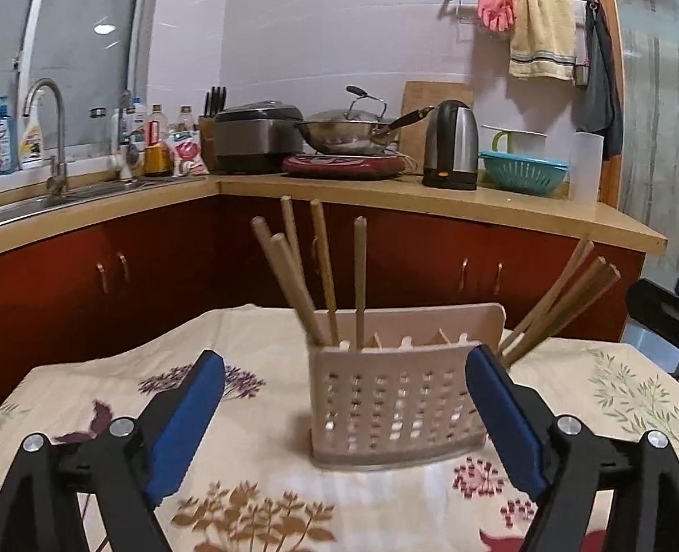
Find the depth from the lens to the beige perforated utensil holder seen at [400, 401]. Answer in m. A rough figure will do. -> Seen from the camera, the beige perforated utensil holder seen at [400, 401] lies at a depth of 0.28 m.
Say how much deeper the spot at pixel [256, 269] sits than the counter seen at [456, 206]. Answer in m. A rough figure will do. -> Depth-wise, the spot at pixel [256, 269] exceeds the counter seen at [456, 206] by 0.30 m.
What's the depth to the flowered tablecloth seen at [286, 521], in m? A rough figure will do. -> The camera is separated from the flowered tablecloth seen at [286, 521] by 0.24 m.
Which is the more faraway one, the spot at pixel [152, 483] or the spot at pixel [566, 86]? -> From the camera's viewpoint, the farther of the spot at pixel [152, 483] and the spot at pixel [566, 86] is the spot at pixel [566, 86].
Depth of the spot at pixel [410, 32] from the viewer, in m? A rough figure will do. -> The image puts the spot at pixel [410, 32] at a depth of 1.06 m.
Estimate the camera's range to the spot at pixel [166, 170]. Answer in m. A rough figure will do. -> Relative to the camera, the spot at pixel [166, 170] sits at a depth of 1.10 m.
